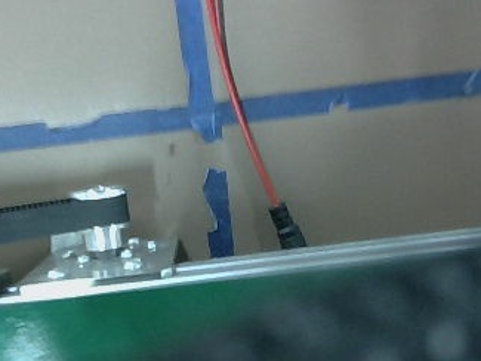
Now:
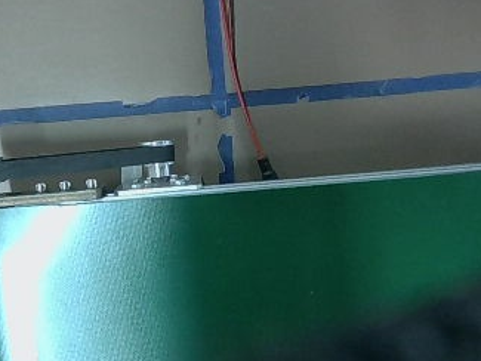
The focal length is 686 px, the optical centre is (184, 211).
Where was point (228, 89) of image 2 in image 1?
[217, 96]
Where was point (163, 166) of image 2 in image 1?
[109, 231]
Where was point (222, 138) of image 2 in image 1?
[210, 175]
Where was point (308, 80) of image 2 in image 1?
[347, 76]
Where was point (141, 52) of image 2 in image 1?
[72, 42]
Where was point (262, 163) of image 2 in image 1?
[276, 214]
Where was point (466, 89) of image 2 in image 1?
out of view
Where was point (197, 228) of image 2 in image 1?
[167, 349]
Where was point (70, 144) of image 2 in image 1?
out of view
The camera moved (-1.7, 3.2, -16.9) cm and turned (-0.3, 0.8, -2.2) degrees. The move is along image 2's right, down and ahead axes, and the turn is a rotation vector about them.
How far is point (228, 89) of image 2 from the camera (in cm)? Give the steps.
In image 1: (217, 96)
Lens distortion: small
With the camera's turn undone = (217, 96) rotated by (0.3, -0.8, 2.2) degrees = (212, 94)
Parallax in x = 212 − 228 = -16 px
Pixels from centre = 212 − 184 = 28 px
Depth = (focal length × move right − pixels from centre × move ahead) ÷ parallax = (686 × (-1.7) − 28 × (-16.9)) ÷ (-16) = (-1166.2 − (-473.2)) ÷ (-16) = -693 ÷ (-16) = 43.3 cm
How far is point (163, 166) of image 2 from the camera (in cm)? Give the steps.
In image 1: (109, 231)
Lens distortion: small
With the camera's turn undone = (109, 231) rotated by (0.3, -0.8, 2.2) degrees = (99, 224)
Parallax in x = 99 − 163 = -64 px
Pixels from centre = 99 − 184 = -85 px
Depth = (focal length × move right − pixels from centre × move ahead) ÷ parallax = (686 × (-1.7) − (-85) × (-16.9)) ÷ (-64) = (-1166.2 − 1436.5) ÷ (-64) = -2602.7 ÷ (-64) = 40.7 cm
